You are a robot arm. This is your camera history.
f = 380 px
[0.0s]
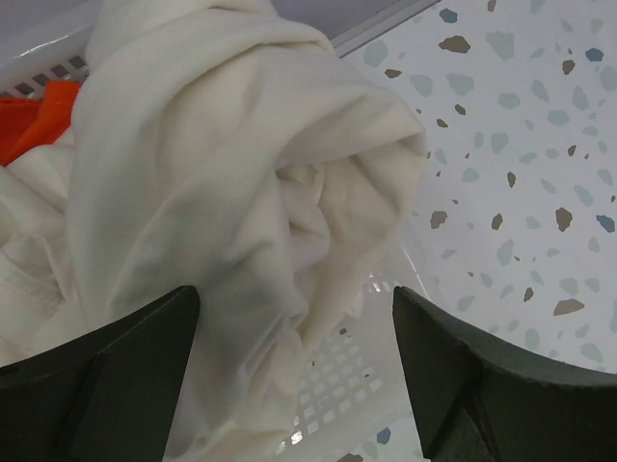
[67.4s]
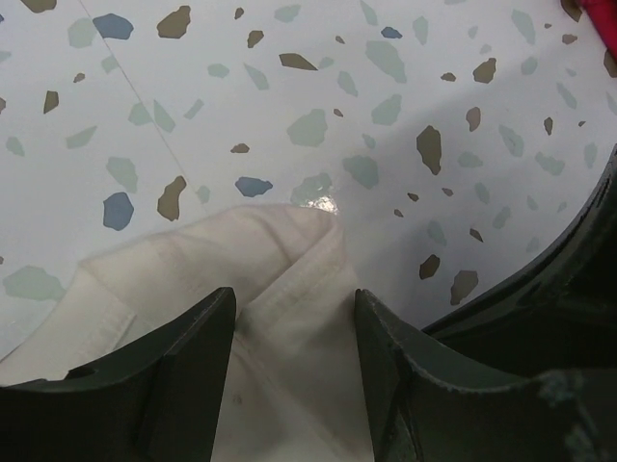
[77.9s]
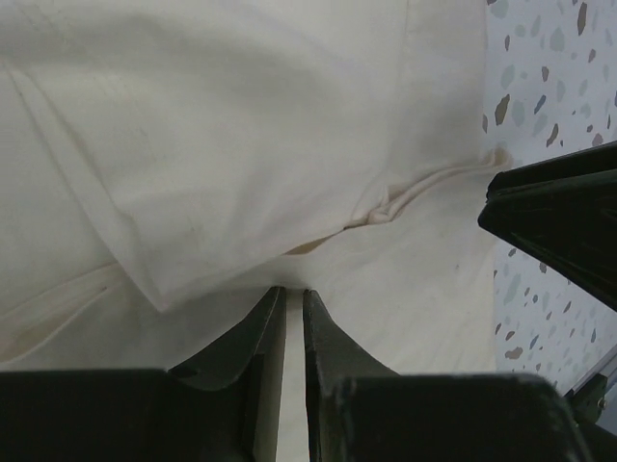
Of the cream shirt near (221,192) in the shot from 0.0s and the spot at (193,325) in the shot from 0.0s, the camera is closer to the cream shirt near (221,192) in the shot from 0.0s.
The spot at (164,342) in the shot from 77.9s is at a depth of 5.2 inches.
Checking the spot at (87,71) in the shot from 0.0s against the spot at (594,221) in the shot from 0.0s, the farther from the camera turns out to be the spot at (594,221) in the shot from 0.0s.
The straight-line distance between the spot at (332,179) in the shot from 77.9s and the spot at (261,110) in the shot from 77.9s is 1.6 inches.
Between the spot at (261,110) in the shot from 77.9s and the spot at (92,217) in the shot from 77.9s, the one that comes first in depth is the spot at (92,217) in the shot from 77.9s.
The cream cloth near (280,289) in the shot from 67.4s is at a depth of 5.7 inches.
